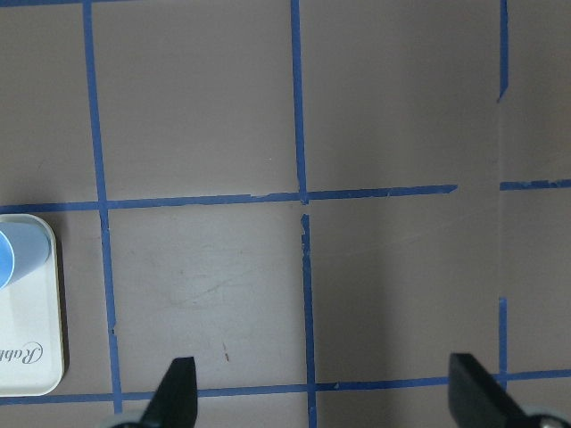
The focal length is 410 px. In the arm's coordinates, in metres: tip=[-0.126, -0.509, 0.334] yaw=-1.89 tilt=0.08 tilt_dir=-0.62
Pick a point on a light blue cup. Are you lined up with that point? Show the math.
Light blue cup: pixel (24, 244)
Spot straight below the gripper: (294, 252)
Error right in the picture ≈ -0.286 m
Error up in the picture ≈ 0.023 m
Picture right, in the arm's axes = (cos(yaw), sin(yaw)) = (cos(-1.89), sin(-1.89)) = (-0.314, -0.949)
Picture up, in the arm's axes = (-sin(yaw), cos(yaw)) = (0.949, -0.314)
Move = error right × picture right + error up × picture up = -0.286 × (-0.314, -0.949) + 0.023 × (0.949, -0.314) = (0.112, 0.264) m
Target = tip + move = (-0.126, -0.509) + (0.112, 0.264) = (-0.014, -0.245) m
Length of the move = √(0.112² + 0.264²) = 0.287 m
Lined up (within 0.02 m)? 0.287 ≥ 0.02, so no
